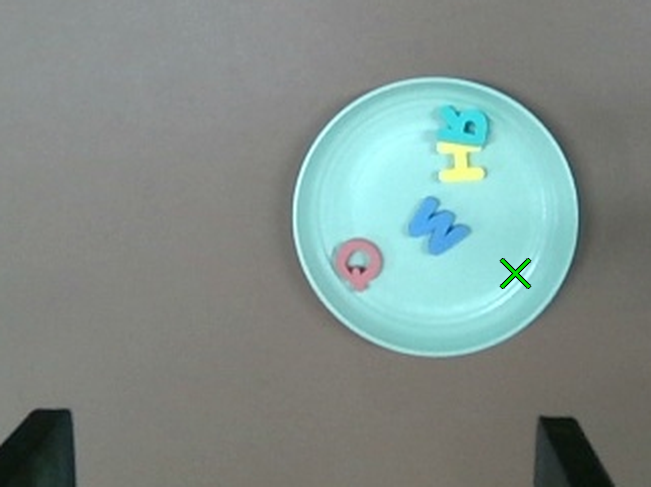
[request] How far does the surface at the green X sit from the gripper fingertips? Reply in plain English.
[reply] It's 419 millimeters.
